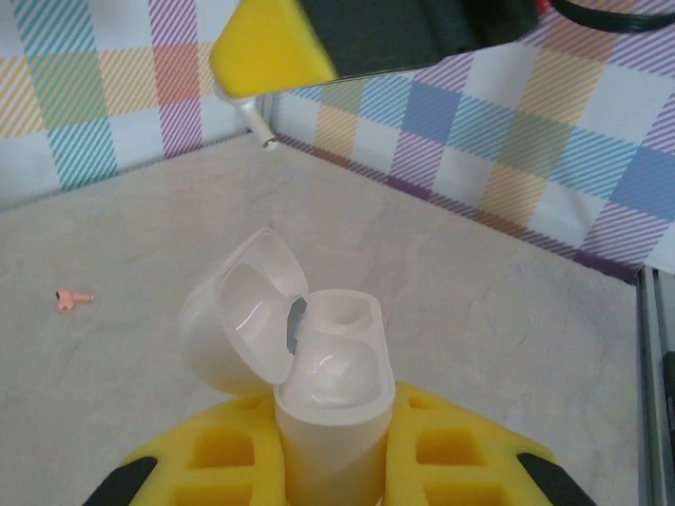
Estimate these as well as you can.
Can you tell me whether the white charging case @ (335, 406) or point (78, 281) is closer to the camera?
white charging case @ (335, 406)
I'd like to know how much farther point (611, 466) is than point (236, 388) from where the camera is. Use cm.
27.5
how far away is point (351, 334) from the camera in this shot
Use cm.
8.6
whats closer to the camera point (498, 96) or point (635, 332)
point (635, 332)
Let me know the depth of point (534, 318). Use cm.
48.6
What is the Euclidean distance between the white charging case @ (335, 406) and point (635, 332) (cm)?
56.7
